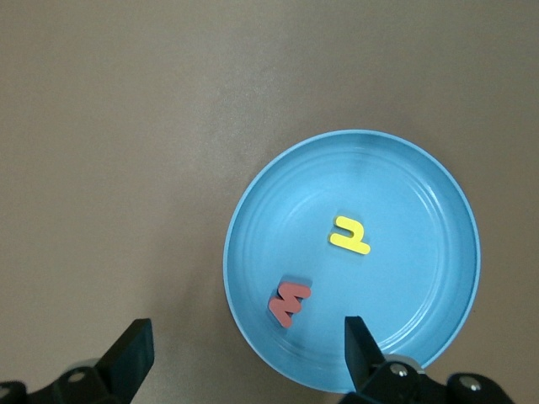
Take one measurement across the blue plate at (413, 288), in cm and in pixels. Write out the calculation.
Real size ≈ 19.5 cm
Edges: (227, 298), (472, 217)
Size in the image = √((472 − 227)² + (298 − 217)²) = 258 px
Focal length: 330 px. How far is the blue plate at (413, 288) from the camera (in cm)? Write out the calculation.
Distance from the camera = focal length × real size ÷ size in the image = 330 × 19.5 ÷ 258 = 24.9 cm
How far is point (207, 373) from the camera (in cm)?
25.9
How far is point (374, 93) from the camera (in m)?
0.27
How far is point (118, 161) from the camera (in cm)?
25.0
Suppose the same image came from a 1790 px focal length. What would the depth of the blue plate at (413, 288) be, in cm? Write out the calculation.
Distance from the camera = focal length × real size ÷ size in the image = 1790 × 19.5 ÷ 258 = 135.3 cm
